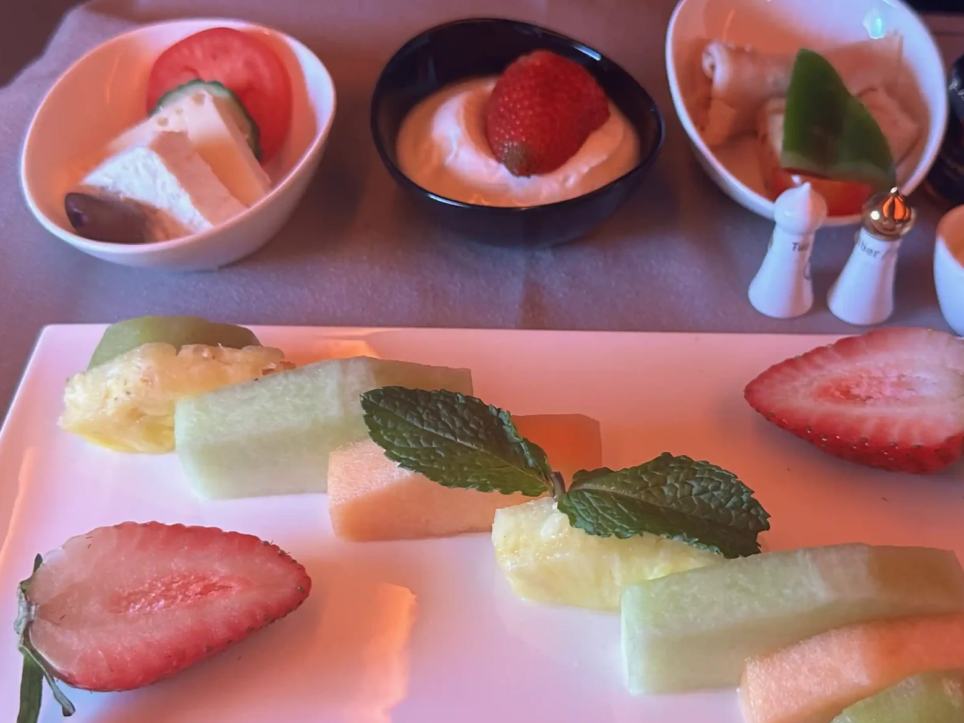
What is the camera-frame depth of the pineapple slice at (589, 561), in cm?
26.8
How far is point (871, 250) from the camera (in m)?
0.325
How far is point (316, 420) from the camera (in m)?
0.285
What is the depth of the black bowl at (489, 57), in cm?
36.8
